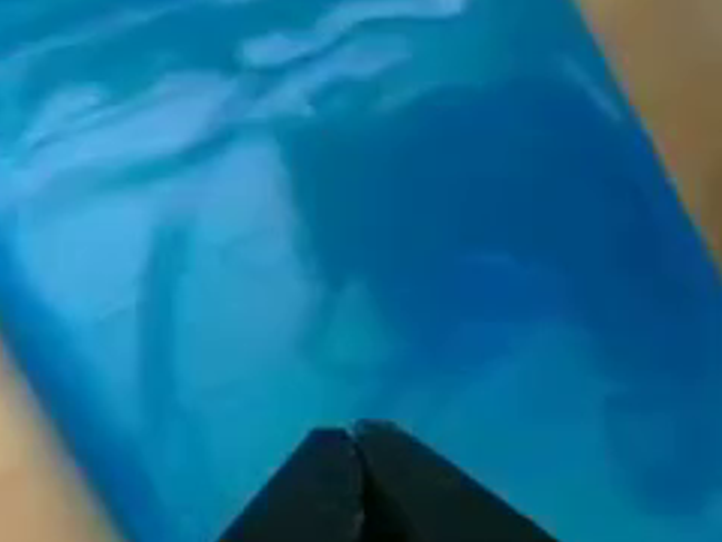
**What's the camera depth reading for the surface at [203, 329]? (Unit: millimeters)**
~164 mm.

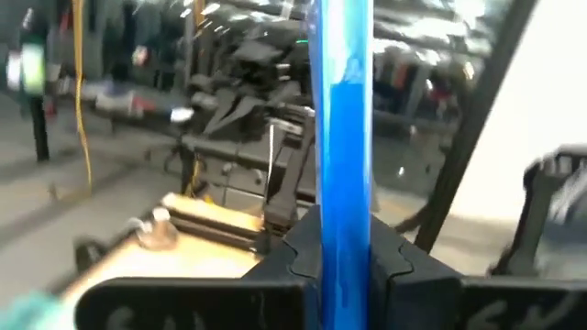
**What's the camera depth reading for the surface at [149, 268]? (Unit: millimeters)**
~701 mm.

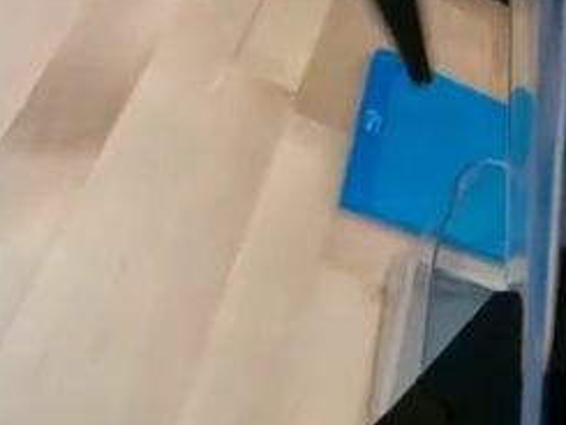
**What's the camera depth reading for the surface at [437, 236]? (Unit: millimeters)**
~509 mm.

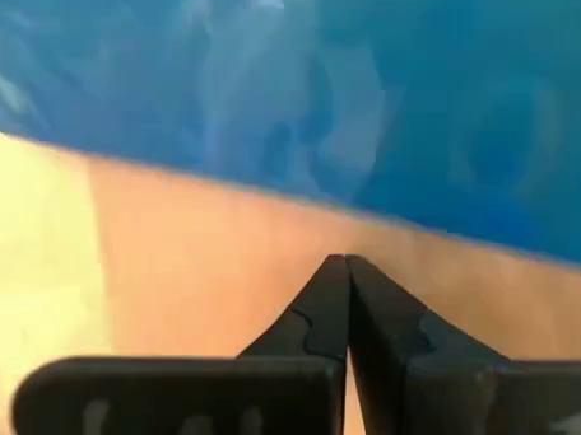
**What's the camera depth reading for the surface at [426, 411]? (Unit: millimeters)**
~53 mm.

